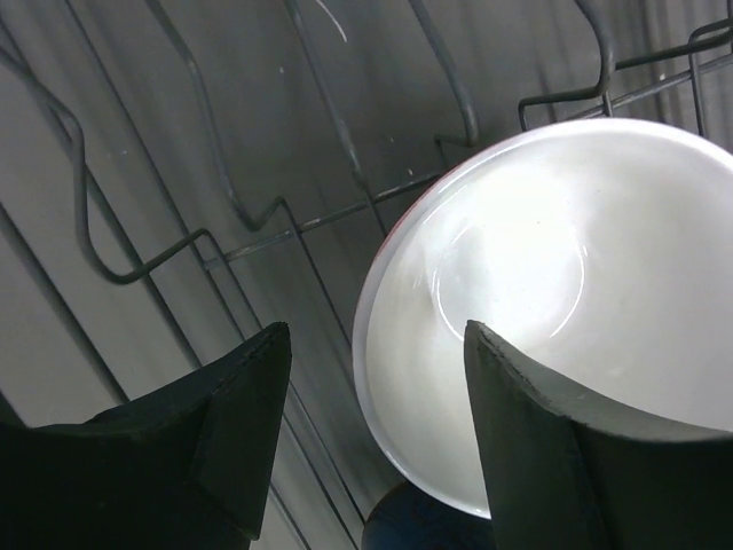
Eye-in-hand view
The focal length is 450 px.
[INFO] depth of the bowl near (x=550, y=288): 0.171 m
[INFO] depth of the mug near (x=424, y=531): 0.178 m
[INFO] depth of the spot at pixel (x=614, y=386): 0.152 m
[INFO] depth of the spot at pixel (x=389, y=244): 0.109 m
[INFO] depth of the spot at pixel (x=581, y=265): 0.166 m
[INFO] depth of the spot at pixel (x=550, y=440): 0.072 m
